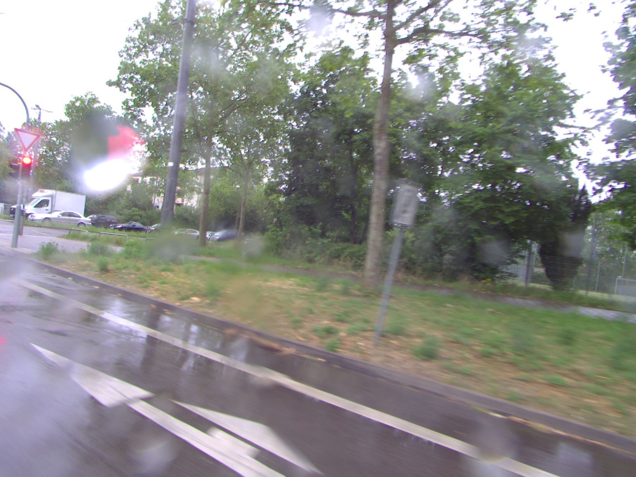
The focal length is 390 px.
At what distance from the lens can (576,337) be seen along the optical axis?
6.66 meters

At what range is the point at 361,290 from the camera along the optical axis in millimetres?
9017

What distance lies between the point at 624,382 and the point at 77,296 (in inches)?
355

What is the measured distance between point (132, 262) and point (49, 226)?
21.8 metres

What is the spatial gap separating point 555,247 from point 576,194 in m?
2.11

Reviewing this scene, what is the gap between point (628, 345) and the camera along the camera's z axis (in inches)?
259

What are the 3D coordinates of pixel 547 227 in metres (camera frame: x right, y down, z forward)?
(8.32, -0.37, 14.68)

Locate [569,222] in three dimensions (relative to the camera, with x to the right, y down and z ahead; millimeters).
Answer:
(9503, -583, 15368)

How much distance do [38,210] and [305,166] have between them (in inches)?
996

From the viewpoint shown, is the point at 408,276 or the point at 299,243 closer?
the point at 408,276

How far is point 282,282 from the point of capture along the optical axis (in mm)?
10170

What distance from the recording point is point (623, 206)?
1312cm

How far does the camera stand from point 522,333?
20.5ft

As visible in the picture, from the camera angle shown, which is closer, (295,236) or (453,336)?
(453,336)

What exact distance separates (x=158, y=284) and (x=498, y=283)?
1289 centimetres

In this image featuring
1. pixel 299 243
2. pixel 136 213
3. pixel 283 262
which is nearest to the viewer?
pixel 283 262

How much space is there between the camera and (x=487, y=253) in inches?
626

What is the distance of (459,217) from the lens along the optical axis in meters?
14.9

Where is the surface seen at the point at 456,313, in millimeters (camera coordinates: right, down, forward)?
(2896, 1504, 8333)

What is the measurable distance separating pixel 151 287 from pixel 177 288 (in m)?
0.71

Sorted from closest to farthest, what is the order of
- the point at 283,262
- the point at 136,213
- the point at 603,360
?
the point at 603,360 → the point at 283,262 → the point at 136,213

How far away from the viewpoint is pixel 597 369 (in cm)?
571

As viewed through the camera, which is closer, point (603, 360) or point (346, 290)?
point (603, 360)
